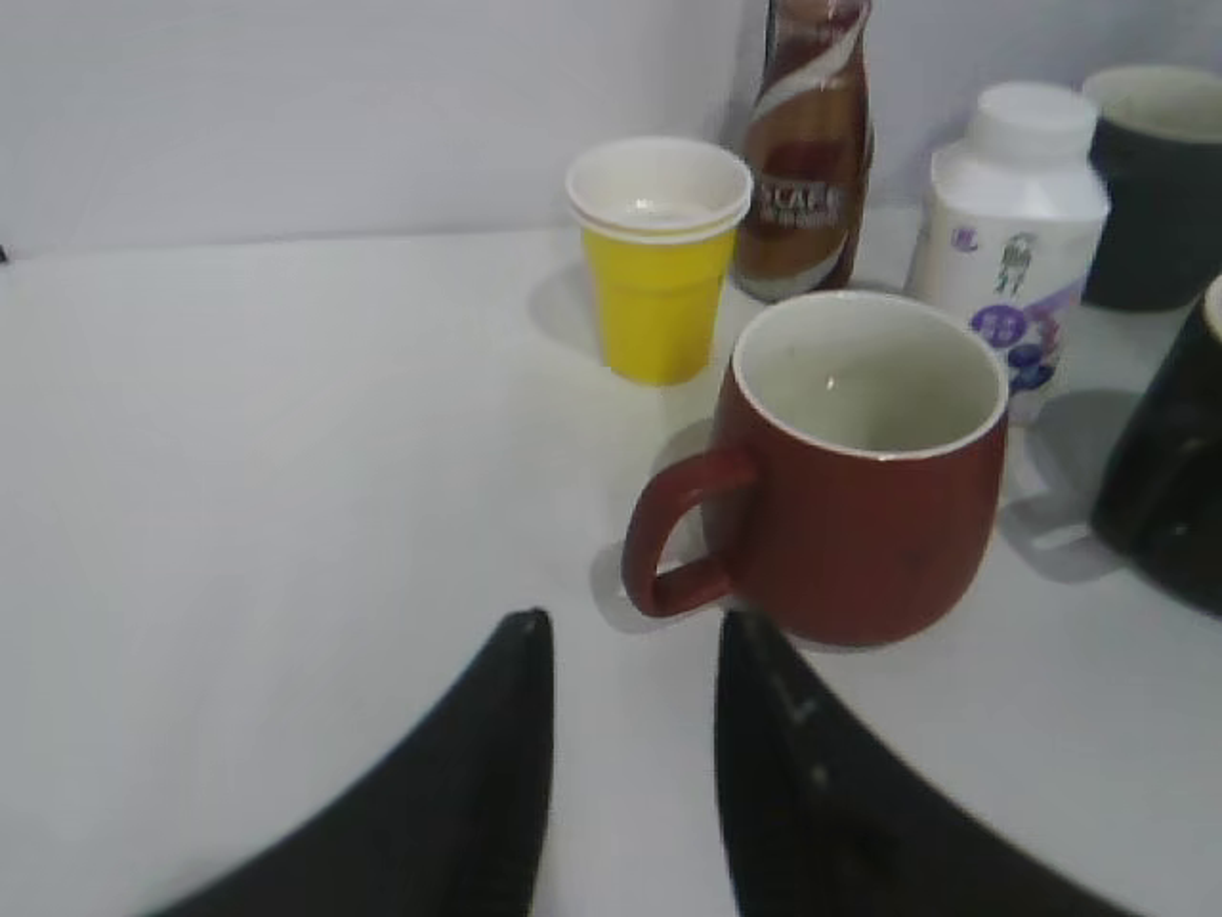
Which would be the incorrect pick if the instruction was 'take the one on the left in this view', the yellow paper cup or the small white bottle at pixel (1007,230)? Format: JSON
Answer:
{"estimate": "the small white bottle"}
Suppose you stand behind the camera facing the same way. Which shoulder, left or right, is the small white bottle at pixel (1007,230) farther from? Format: JSON
Answer:
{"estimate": "left"}
